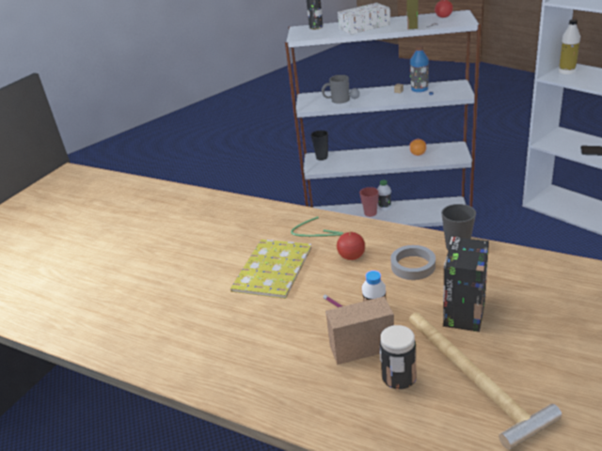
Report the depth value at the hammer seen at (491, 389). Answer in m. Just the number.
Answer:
1.06
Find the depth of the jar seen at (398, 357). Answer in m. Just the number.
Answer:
1.06
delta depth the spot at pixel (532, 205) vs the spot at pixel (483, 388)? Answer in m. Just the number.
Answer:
1.57
